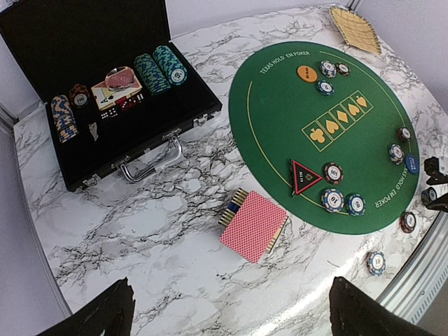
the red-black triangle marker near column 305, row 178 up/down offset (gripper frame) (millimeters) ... down: 83
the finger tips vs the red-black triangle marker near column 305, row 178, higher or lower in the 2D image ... lower
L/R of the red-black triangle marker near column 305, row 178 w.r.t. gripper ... right
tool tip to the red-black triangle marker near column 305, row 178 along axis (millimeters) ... 287
